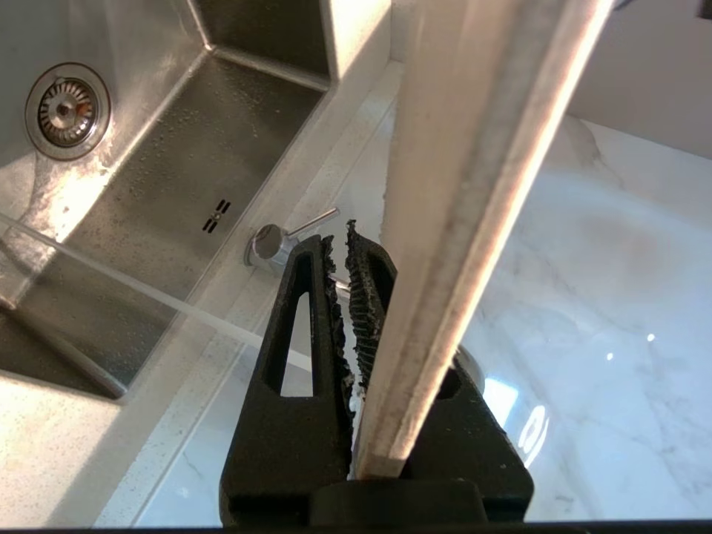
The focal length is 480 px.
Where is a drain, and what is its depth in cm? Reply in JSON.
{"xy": [69, 101], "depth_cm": 56.4}
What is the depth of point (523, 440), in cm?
55.4
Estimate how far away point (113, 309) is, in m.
0.594
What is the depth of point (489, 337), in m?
0.609
